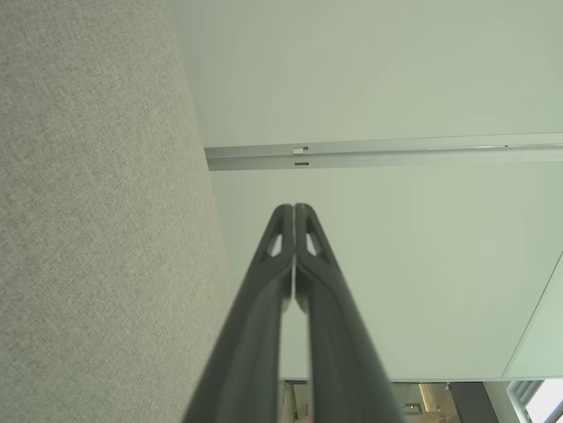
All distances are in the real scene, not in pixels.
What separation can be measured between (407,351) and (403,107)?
2.937ft

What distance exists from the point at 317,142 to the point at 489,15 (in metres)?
0.41

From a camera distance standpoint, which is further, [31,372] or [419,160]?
[419,160]

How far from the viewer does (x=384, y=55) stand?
0.64m

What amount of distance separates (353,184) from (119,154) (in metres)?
0.66

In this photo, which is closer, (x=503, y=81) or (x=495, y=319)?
(x=503, y=81)

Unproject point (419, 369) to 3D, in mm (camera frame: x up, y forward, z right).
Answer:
(-595, 1243, 520)

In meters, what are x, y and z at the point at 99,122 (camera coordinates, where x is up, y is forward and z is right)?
(0.059, 0.213, -0.121)

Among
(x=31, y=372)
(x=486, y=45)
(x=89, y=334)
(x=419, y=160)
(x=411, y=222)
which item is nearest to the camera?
(x=31, y=372)

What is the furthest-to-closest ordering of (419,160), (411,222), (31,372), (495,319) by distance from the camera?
(495,319), (411,222), (419,160), (31,372)

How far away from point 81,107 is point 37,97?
1.27 inches

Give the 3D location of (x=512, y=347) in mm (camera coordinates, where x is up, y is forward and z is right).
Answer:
(-470, 1115, 796)

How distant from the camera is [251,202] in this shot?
0.88 metres

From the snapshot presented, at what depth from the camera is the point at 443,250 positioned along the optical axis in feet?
3.00

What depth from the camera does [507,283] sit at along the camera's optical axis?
962 mm

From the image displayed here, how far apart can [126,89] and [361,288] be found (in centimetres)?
92.8

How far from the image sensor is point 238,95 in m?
0.71

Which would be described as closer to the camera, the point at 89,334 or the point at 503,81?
the point at 89,334

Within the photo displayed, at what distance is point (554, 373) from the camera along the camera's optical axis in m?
1.16

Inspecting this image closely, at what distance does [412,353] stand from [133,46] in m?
1.28

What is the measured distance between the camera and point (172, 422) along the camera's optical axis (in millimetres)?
320

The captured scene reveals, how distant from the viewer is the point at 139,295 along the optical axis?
0.26 metres

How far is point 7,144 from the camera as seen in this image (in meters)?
0.15
